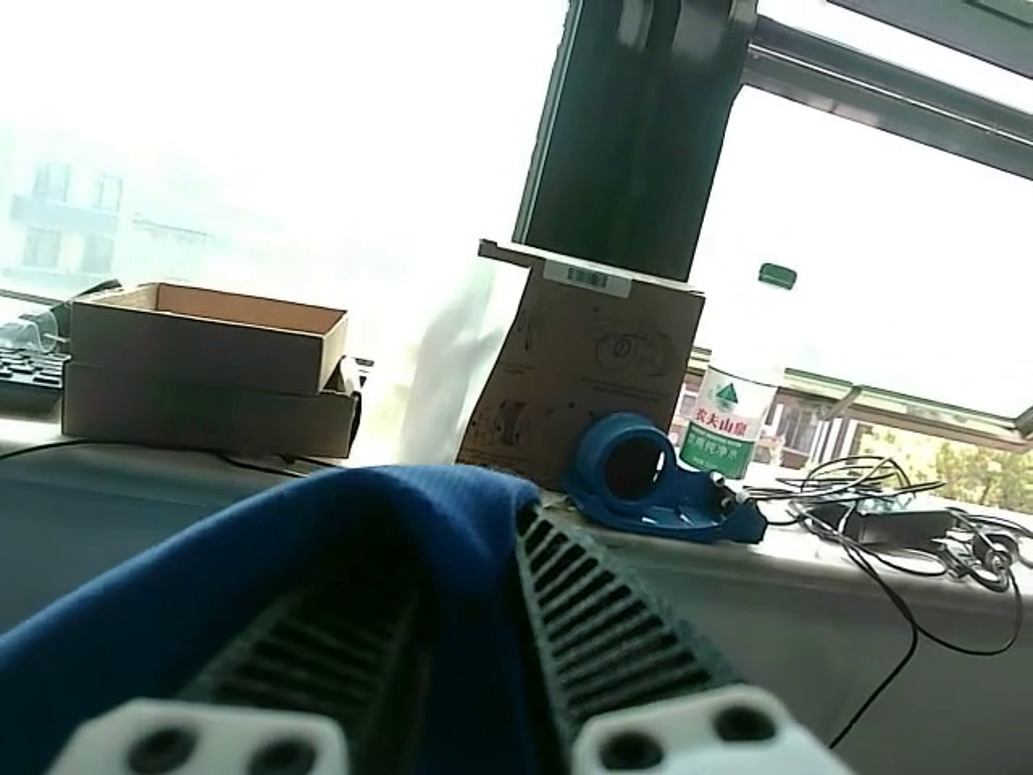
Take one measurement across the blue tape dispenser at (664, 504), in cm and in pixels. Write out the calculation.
Physical span ≈ 11.9 cm
Edge pixels: (581, 440), (711, 541)
Apparent span = √((711 − 581)² + (541 − 440)²) = 165 px
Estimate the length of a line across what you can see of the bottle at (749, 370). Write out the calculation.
Physical span ≈ 5.8 cm
Edge pixels: (711, 361), (781, 378)
Apparent span = √((781 − 711)² + (378 − 361)²) = 72 px
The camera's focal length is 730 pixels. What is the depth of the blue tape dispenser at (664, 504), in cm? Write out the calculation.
Distance = focal length × physical span / apparent span = 730 × 11.9 / 165 = 52.6 cm
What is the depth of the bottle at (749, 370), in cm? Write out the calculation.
Distance = focal length × physical span / apparent span = 730 × 5.8 / 72 = 58.8 cm
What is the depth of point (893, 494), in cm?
60.5
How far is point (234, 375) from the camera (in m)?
0.537
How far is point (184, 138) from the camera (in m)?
1.014
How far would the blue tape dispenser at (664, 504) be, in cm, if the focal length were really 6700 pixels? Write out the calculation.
Distance = focal length × physical span / apparent span = 6700 × 11.9 / 165 = 483.2 cm
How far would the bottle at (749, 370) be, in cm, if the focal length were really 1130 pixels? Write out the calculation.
Distance = focal length × physical span / apparent span = 1130 × 5.8 / 72 = 91.0 cm
